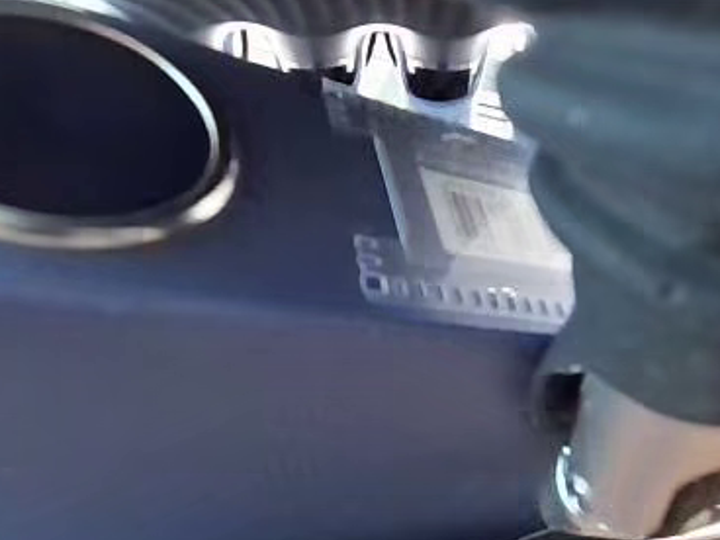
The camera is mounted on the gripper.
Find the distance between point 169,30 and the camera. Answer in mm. Around 76 mm.
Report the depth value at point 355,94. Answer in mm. Somewhere near 89 mm.
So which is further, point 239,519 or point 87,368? Point 239,519 is farther.
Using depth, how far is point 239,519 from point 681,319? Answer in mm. About 66 mm.
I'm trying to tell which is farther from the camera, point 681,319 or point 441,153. It's point 441,153.
